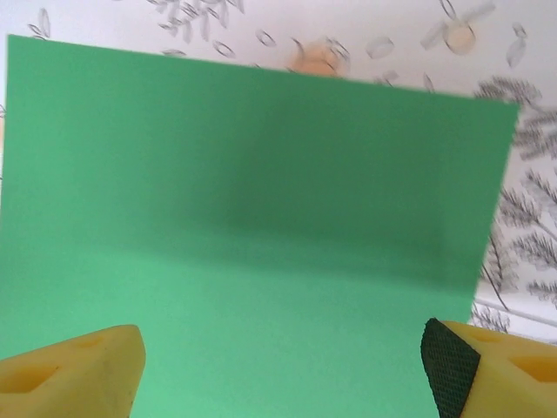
<question>what is distance of the spot at <338, 353> to the camera
[cm] Just the number.</question>
<answer>13</answer>
<question>Looking at this photo, what's the depth of the spot at <347, 105> in cm? Just the number.</question>
<answer>12</answer>
<question>Work out how far the spot at <49, 26> is from the camera's viewpoint. [cm] Just the number.</question>
<answer>13</answer>
<question>How far away does the spot at <63, 293> sit from the point where this was shot in cm? Just the number.</question>
<answer>14</answer>
<question>Tell me the distance between the spot at <318, 225> and the spot at <49, 26>. [cm] Just the number.</question>
<answer>13</answer>
